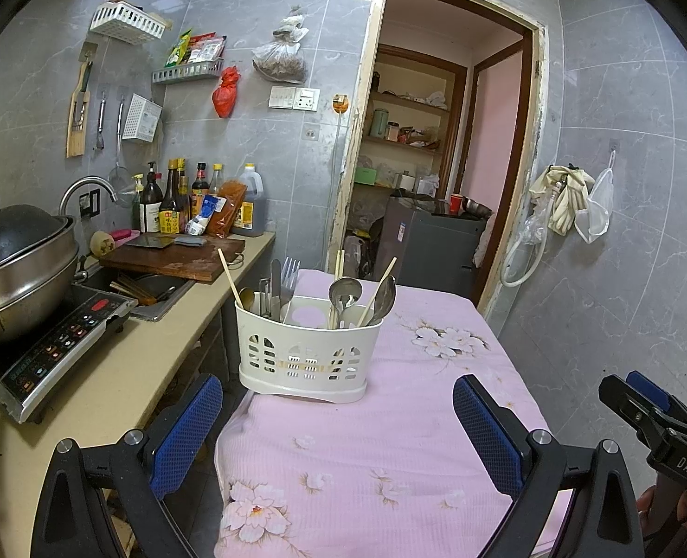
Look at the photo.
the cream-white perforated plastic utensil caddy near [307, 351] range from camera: 13.2 in
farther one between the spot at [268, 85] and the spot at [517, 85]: the spot at [517, 85]
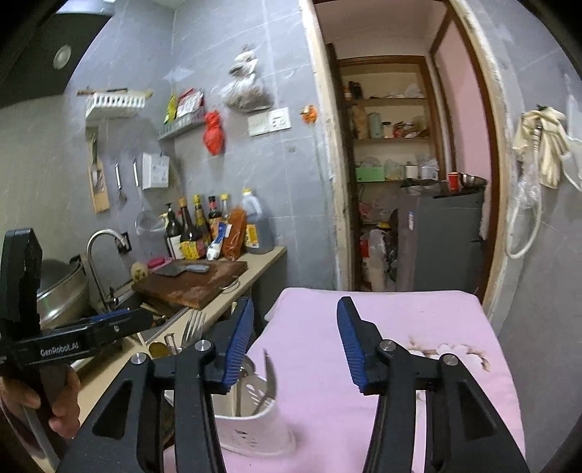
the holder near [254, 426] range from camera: 6.0 in
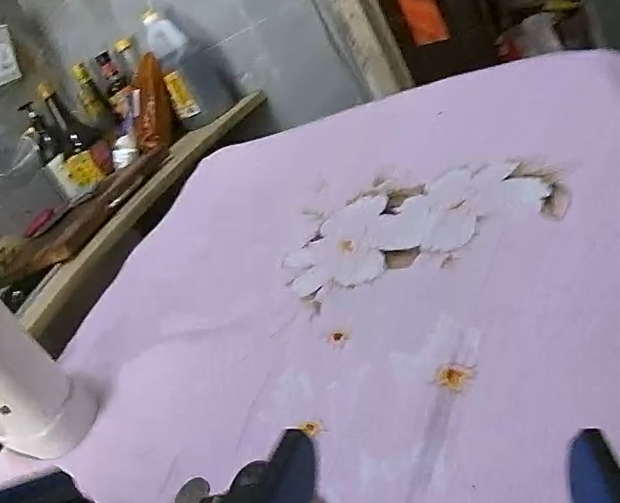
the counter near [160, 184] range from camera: 30.3 in
